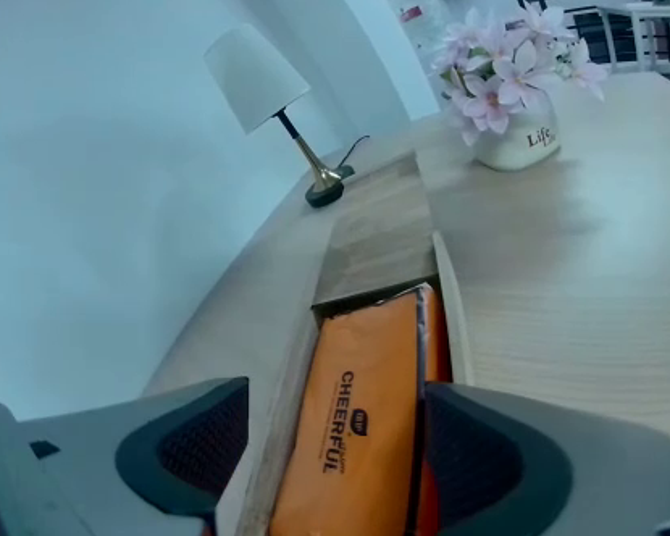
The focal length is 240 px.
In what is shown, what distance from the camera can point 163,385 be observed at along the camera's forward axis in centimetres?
41.5

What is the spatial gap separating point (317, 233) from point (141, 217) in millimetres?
408

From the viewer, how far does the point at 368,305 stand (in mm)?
168

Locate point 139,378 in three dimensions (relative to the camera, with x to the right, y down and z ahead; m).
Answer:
(-0.454, 0.256, 0.452)

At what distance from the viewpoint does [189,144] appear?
53.6 cm

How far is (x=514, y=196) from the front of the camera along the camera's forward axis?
0.247 metres

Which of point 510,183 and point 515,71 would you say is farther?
point 510,183

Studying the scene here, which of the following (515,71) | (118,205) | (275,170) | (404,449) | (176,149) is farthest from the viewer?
(275,170)

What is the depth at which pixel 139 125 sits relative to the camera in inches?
17.32

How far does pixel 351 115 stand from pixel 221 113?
1.931ft

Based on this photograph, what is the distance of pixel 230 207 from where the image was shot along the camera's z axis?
626 mm

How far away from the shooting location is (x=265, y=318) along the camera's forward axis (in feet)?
1.197

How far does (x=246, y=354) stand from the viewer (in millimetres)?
334

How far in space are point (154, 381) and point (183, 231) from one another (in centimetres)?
35.7

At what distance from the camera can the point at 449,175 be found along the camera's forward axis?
344 millimetres

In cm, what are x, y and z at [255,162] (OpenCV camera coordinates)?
(-23.7, -31.6, 68.0)

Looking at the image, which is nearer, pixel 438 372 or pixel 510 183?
pixel 438 372

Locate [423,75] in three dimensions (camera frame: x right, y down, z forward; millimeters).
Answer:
(484, -1064, 1090)

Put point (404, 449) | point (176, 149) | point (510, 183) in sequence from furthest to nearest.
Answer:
point (176, 149) > point (510, 183) > point (404, 449)

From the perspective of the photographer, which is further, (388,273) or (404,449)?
(388,273)

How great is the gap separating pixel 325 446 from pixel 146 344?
1.851 ft

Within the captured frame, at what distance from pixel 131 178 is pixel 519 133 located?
717mm

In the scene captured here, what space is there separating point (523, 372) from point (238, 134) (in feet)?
2.604
